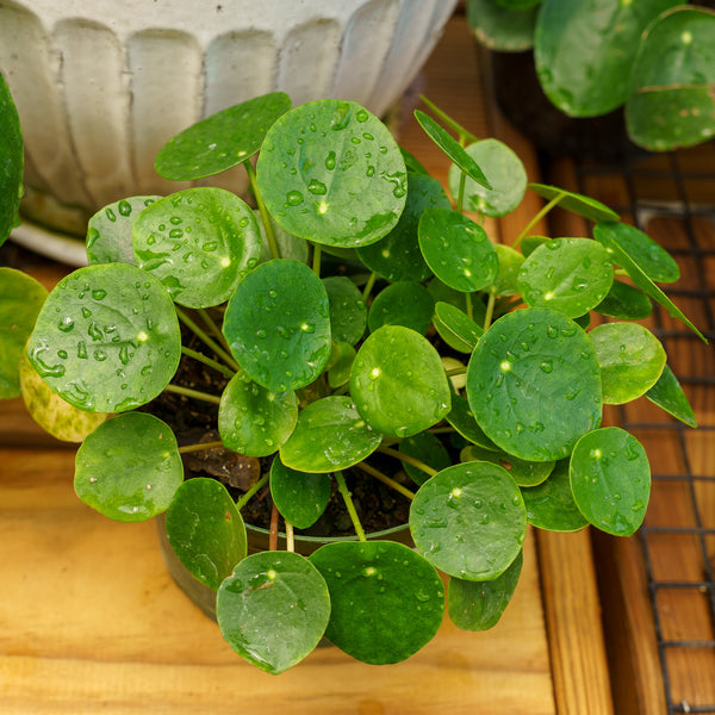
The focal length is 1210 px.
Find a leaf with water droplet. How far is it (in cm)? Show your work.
Location: (340, 180)
Opposite edges: (275, 123), (392, 228)
Size in pixels = √((392 − 275)² + (228 − 123)²) = 157 px
Actual size ≈ 5.9 cm
Distance = focal length × actual size ÷ size in pixels = 1210 × 5.9 ÷ 157 = 45.5 cm
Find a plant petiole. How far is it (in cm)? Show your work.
Location: (349, 505)
Opposite edges: (336, 472), (364, 540)
Size in pixels = √((364 − 336)² + (540 − 472)²) = 74 px
Actual size ≈ 2.9 cm
Distance = focal length × actual size ÷ size in pixels = 1210 × 2.9 ÷ 74 = 47.4 cm
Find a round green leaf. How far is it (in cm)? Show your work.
Location: (106, 339)
Opposite edges: (49, 385), (166, 291)
Size in pixels = √((166 − 49)² + (385 − 291)²) = 150 px
Actual size ≈ 5.4 cm
Distance = focal length × actual size ÷ size in pixels = 1210 × 5.4 ÷ 150 = 43.6 cm
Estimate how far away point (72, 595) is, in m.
0.573
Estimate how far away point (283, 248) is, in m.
0.508
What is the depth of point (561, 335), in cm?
44.9
